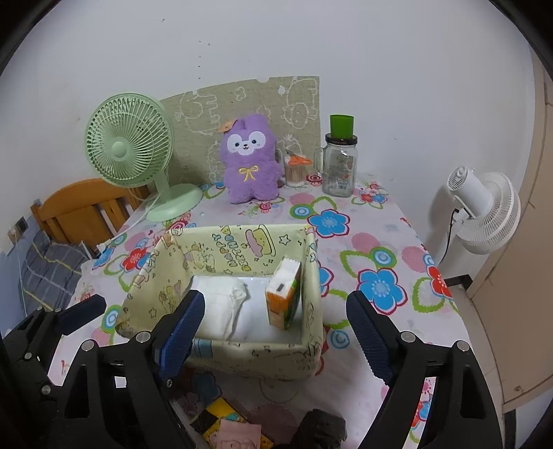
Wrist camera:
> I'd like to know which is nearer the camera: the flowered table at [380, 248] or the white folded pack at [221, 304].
Closer: the white folded pack
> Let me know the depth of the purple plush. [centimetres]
It's about 44.9 cm away.
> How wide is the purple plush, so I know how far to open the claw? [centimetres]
Around 12.4 cm, I'd say.
